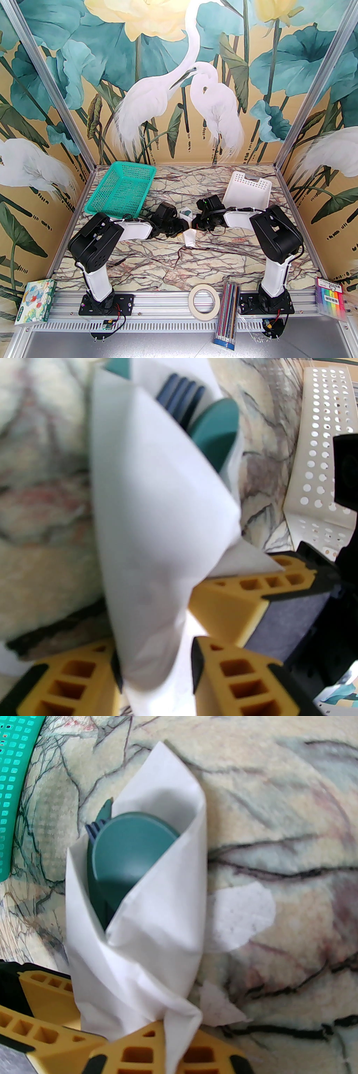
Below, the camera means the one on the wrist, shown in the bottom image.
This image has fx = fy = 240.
Q: How far away does the spoon at (129, 851) sit from the point where this was shot, in millimeters?
A: around 78 millimetres
Q: Next: the surface at (66, 755) or the surface at (219, 745), which is closer to the camera?
A: the surface at (219, 745)
Q: Depth to the paper napkin at (150, 926), please. Report lengths in millimeters.
A: around 75 millimetres
Q: Is the surface at (40, 877) nearer to the point the photo was taken from than the surface at (167, 990)?
A: no
Q: Estimate depth: the surface at (198, 947). Report lengths in millimeters.
A: around 76 millimetres
Q: Looking at this photo, is the surface at (170, 1049) farther from the camera than the surface at (138, 798)?
A: no
